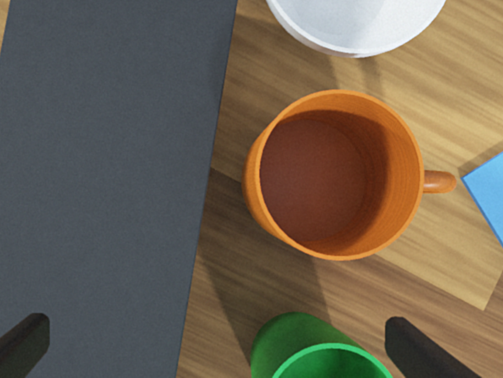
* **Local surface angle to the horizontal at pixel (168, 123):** 0°
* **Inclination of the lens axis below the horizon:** 83°
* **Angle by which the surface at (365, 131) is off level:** 89°
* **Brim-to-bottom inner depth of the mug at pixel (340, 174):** 7.0 centimeters
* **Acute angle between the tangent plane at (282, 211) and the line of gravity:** 90°
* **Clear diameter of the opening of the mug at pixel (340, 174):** 7.1 centimeters
